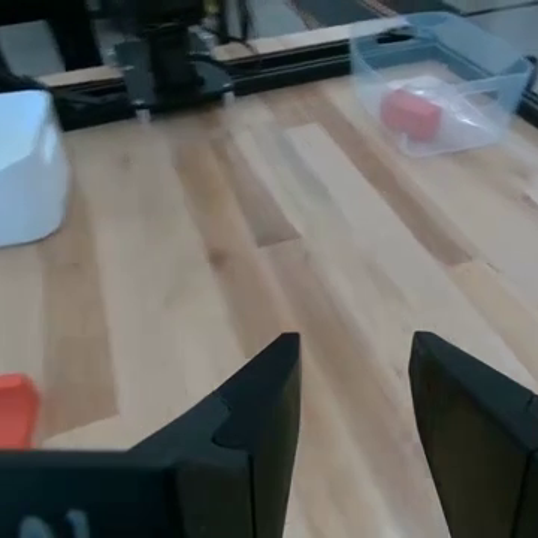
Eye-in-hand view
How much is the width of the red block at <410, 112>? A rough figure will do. 0.04 m
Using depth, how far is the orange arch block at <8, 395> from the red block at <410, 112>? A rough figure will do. 0.42 m
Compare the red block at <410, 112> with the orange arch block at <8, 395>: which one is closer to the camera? the orange arch block
